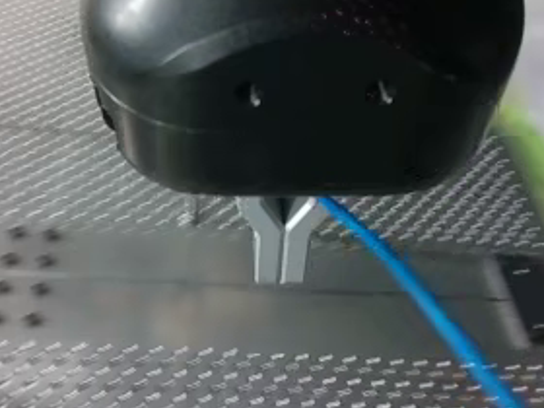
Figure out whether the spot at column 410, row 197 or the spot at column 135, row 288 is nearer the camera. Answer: spot at column 135, row 288
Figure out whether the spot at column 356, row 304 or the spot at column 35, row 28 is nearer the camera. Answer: spot at column 356, row 304
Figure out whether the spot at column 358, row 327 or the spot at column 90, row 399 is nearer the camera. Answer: spot at column 90, row 399
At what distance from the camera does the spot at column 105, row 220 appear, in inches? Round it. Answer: 22
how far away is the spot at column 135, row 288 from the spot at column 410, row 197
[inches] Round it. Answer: 12
